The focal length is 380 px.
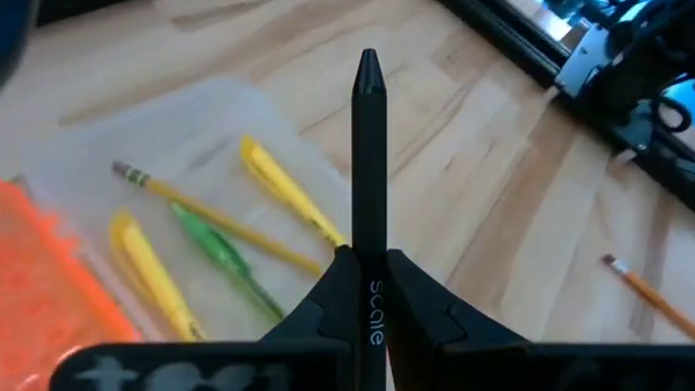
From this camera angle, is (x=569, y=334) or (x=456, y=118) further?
(x=456, y=118)

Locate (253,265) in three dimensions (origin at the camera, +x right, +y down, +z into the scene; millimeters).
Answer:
(-55, 41, 221)

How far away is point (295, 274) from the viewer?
0.227m

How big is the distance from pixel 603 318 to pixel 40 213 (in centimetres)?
38.0

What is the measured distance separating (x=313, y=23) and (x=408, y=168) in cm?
17.0

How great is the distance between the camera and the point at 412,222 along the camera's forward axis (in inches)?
11.11

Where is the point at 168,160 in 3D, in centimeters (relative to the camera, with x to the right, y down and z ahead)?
(-11.2, -2.2, 23.5)

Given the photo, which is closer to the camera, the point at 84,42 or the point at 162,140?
the point at 162,140

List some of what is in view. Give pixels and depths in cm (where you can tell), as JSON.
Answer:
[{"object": "black pen", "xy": [367, 166], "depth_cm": 9.6}, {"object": "clear tray", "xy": [158, 217]}]

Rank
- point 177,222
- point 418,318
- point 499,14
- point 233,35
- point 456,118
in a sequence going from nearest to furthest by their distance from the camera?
point 418,318
point 177,222
point 233,35
point 456,118
point 499,14

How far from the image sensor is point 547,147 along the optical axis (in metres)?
0.391

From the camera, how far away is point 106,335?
0.176m

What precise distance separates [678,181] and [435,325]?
0.504 metres

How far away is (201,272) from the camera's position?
0.208 m

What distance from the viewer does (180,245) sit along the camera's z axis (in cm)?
21.1

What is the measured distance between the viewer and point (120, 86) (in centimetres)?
25.3

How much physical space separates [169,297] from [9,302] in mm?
70

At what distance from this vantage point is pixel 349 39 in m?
0.367
